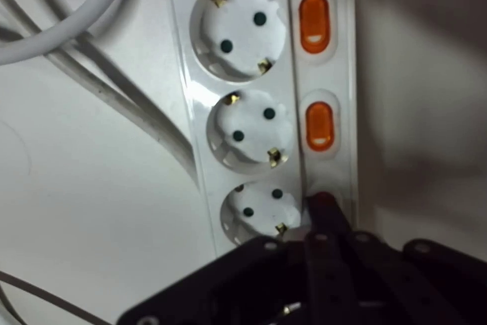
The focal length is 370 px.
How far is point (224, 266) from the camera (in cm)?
10.9
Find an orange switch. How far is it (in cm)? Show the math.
Position in the image: (319, 31)
Edges: (300, 27), (329, 25)
Size in pixels = sqrt((329 - 300)^2 + (27 - 25)^2) = 29 px
True size ≈ 1.2 cm
Distance from the camera = focal length * true size / size in pixels = 370 * 1.2 / 29 = 15.3 cm
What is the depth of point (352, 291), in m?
0.092
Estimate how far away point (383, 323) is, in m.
0.090
